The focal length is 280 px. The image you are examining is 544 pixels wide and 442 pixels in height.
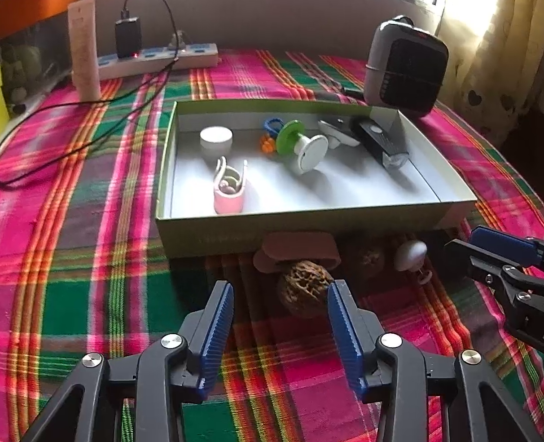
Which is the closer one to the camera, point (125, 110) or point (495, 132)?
point (125, 110)

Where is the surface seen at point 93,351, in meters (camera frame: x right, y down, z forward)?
(-0.098, 0.071, 0.116)

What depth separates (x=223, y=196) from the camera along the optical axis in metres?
0.17

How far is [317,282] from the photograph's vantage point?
5.28 inches

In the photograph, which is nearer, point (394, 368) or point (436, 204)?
point (394, 368)

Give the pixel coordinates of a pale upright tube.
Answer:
(85, 49)

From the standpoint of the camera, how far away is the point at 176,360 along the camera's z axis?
0.07m

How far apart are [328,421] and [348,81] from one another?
0.47 metres

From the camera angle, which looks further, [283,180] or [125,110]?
[125,110]

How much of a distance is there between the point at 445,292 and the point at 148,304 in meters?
0.20

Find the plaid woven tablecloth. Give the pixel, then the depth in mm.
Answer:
[56, 271], 140 mm

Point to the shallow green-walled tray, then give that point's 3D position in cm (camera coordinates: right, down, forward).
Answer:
[235,233], at (-2.0, 0.7, 15.0)

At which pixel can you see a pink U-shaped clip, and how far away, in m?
[230,188], 0.184 m

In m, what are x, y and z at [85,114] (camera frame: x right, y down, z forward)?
(-0.230, -0.129, 0.265)

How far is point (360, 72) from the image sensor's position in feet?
1.56

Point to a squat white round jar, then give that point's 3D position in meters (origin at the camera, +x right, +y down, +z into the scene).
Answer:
[216, 139], at (-0.045, -0.066, 0.213)

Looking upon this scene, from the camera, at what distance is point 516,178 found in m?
0.30

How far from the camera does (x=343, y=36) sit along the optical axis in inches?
21.73

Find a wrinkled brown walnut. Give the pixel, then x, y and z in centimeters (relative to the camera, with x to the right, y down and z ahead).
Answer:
(306, 285), at (1.7, 3.2, 13.5)

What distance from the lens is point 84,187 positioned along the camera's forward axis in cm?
19.1

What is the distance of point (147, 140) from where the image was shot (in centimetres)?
23.5

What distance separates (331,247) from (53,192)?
22.8cm

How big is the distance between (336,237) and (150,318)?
0.400ft
